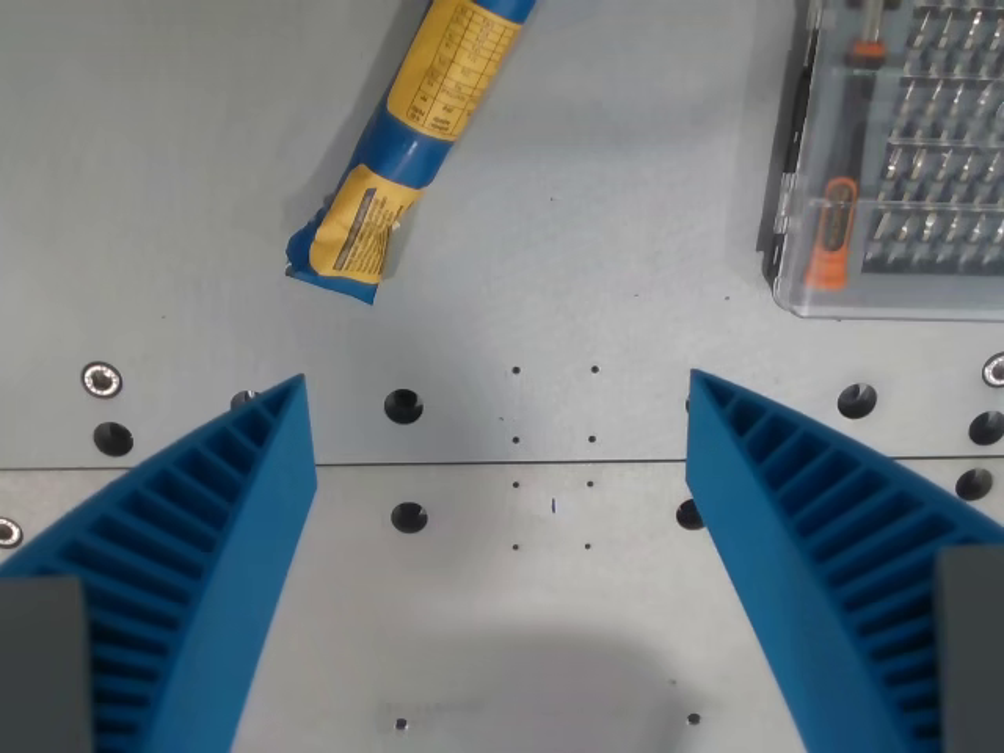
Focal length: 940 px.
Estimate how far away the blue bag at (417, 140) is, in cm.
35.1
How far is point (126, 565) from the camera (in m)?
0.10
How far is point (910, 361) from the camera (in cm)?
44.1
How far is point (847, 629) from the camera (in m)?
0.10
